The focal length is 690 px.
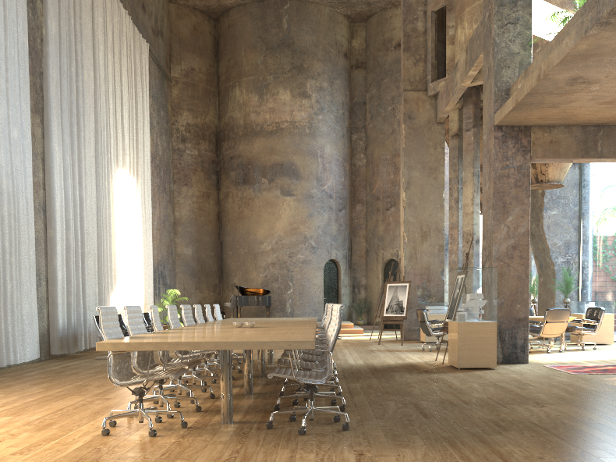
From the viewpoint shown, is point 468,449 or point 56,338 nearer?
point 468,449

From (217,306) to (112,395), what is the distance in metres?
4.22

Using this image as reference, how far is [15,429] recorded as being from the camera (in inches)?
221

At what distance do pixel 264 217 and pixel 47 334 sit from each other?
12623 mm

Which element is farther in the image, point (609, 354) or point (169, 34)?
point (169, 34)

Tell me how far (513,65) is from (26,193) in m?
8.36

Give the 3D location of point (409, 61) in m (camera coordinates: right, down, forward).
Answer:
(2.66, -4.34, 18.76)

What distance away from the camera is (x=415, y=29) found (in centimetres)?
1884

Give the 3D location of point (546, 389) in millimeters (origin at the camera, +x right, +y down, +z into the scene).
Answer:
(2782, 1824, 7711)

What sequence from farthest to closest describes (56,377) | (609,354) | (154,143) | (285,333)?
(154,143), (609,354), (56,377), (285,333)

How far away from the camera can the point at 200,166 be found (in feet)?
85.1

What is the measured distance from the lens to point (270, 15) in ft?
83.9

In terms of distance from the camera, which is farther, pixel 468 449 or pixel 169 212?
pixel 169 212

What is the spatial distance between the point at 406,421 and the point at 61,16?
11.8 metres

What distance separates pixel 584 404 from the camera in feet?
21.5

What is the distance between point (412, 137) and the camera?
18.5 metres

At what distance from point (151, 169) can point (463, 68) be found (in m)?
10.7

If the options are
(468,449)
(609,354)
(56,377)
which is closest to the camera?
(468,449)

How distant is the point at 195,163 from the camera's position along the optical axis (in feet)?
84.6

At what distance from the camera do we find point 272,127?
2517 centimetres

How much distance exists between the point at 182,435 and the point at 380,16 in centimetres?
2346

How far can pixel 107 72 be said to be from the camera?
17.3 meters

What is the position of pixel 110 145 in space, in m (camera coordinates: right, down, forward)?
(-4.72, -1.99, 17.16)
